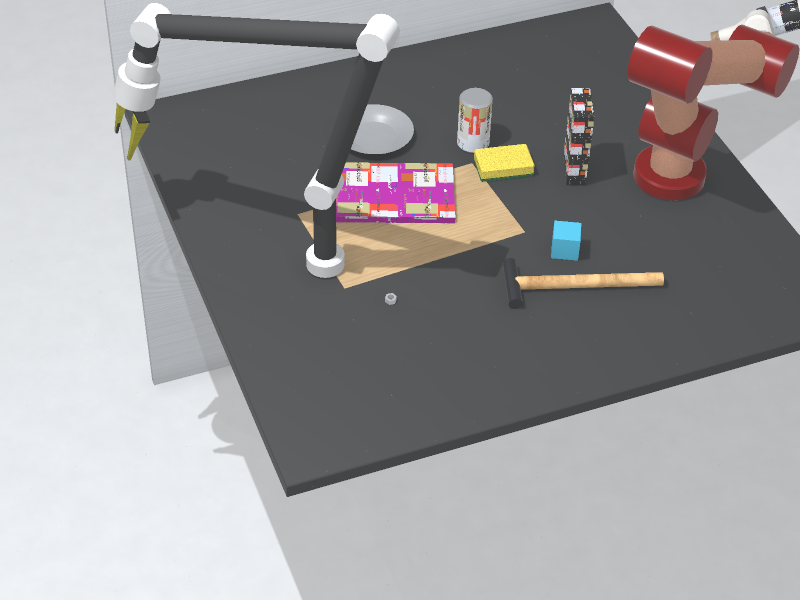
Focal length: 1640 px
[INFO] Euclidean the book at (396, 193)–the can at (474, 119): 0.22 meters
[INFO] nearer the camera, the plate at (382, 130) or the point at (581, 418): The plate at (382, 130)
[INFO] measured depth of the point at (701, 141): 3.19 meters
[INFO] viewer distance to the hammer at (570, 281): 3.06 meters
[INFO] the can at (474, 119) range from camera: 3.29 meters
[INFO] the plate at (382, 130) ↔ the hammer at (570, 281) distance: 0.58 meters
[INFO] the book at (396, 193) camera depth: 3.24 meters
